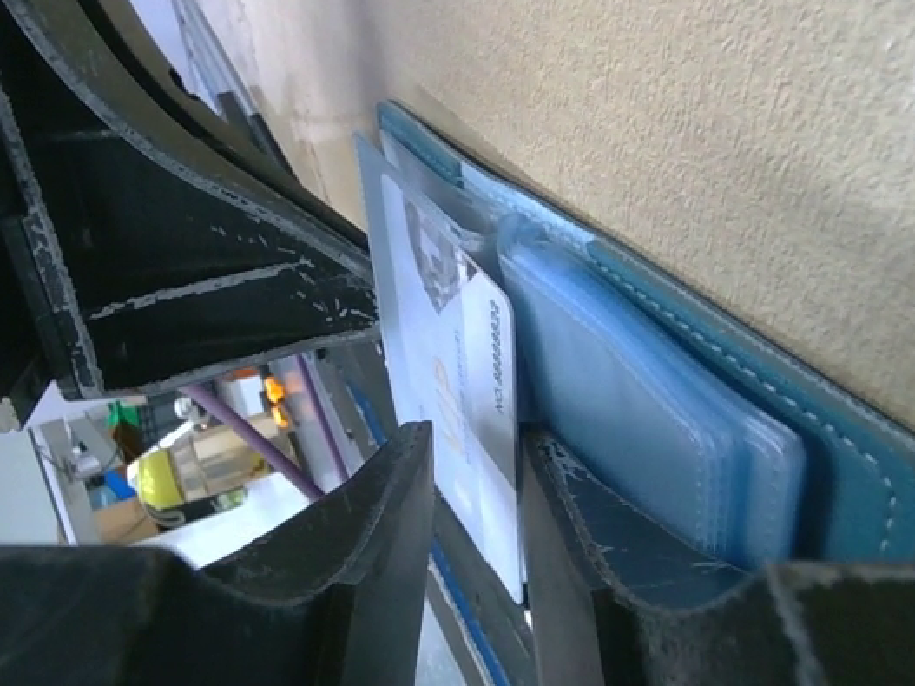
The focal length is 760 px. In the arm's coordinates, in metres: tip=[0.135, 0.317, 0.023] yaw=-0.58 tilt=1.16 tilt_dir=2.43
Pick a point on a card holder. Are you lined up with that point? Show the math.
Card holder: pixel (875, 513)
Spot straight below the gripper: (486, 440)
Gap right in the image: about 0.065 m
Gap up in the image: about 0.054 m (measured in the arm's xy plane; from this camera angle, the point appears below the landing spot)
Image right, in the arm's axes = (cos(yaw), sin(yaw)) = (cos(-0.58), sin(-0.58)) = (0.836, -0.548)
Image up, in the arm's axes = (-sin(yaw), cos(yaw)) = (0.548, 0.836)
Move = gap right * image right + gap up * image up = 0.065 * (0.836, -0.548) + 0.054 * (0.548, 0.836) = (0.084, 0.010) m
New position = tip + move = (0.135, 0.317) + (0.084, 0.010) = (0.219, 0.327) m
Length of the move = sqrt(0.084^2 + 0.010^2) = 0.085 m
Lined up (within 0.02 m)? 0.085 >= 0.02, so no
